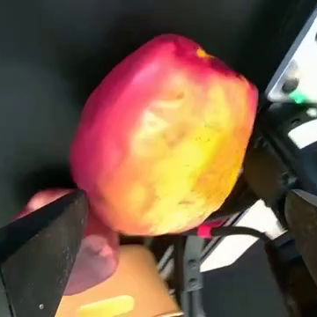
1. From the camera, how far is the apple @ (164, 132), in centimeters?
approximately 10.7 centimeters
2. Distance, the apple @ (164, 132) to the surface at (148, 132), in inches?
approximately 0.2 inches
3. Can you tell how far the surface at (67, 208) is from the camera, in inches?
approximately 3.5 inches
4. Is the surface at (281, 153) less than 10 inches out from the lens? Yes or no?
yes
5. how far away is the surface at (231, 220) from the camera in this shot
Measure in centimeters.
approximately 28.9 centimeters
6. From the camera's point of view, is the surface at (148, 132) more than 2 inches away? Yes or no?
yes
